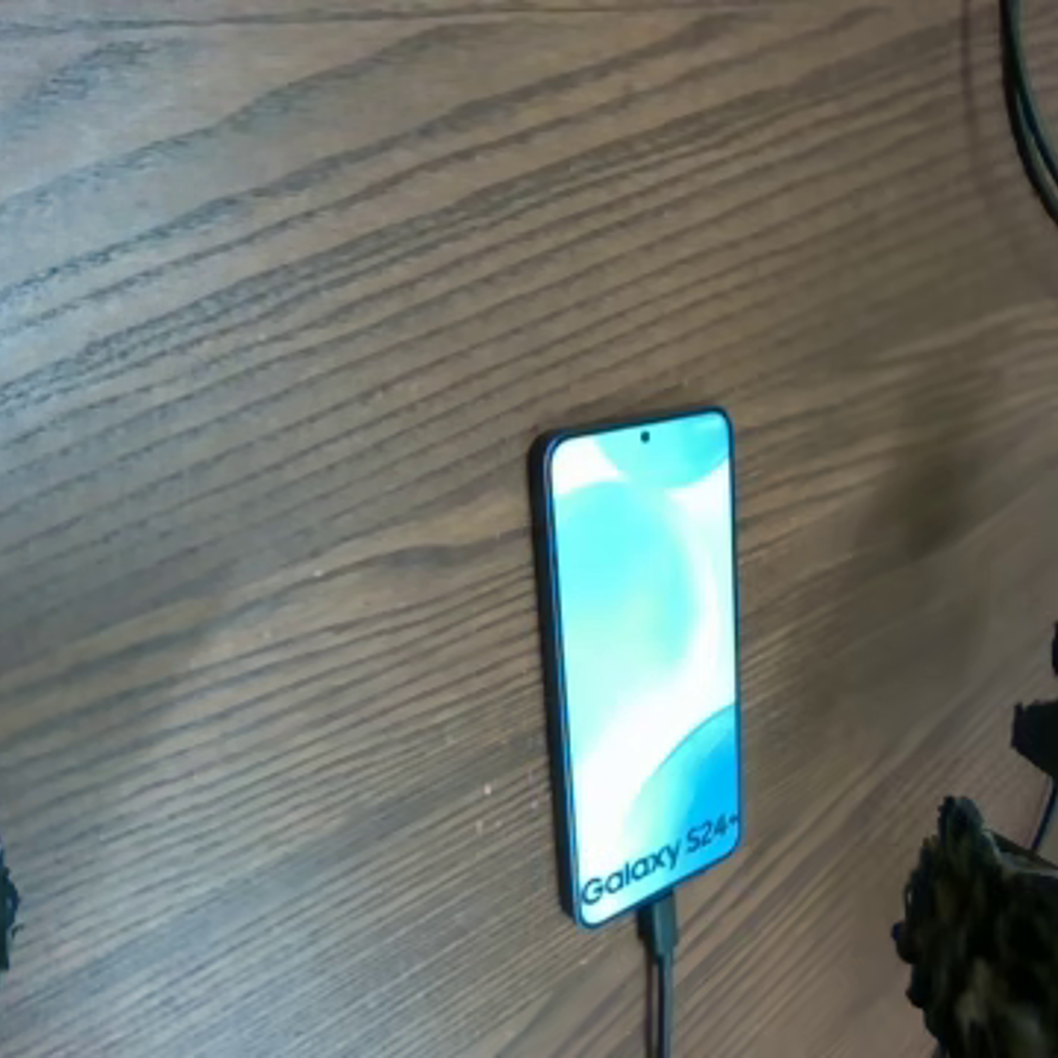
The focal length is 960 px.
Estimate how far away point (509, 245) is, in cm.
25.7
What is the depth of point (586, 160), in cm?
26.8
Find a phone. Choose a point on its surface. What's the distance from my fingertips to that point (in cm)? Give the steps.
Where the fingertips would meet: pixel (468, 869), depth ≈ 9.5 cm
Phone: pixel (630, 480), depth ≈ 28.2 cm
Forward = object depth − fingertip depth = 28.2 − 9.5 = 18.7 cm
Right of the fingertips ≈ 4.6 cm
Down from the fingertips ≈ -4.9 cm
Total distance = √(forward² + right² + down²) = √(18.7² + 4.6² + (-4.9)²) = 19.9 cm
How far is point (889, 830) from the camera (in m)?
0.408
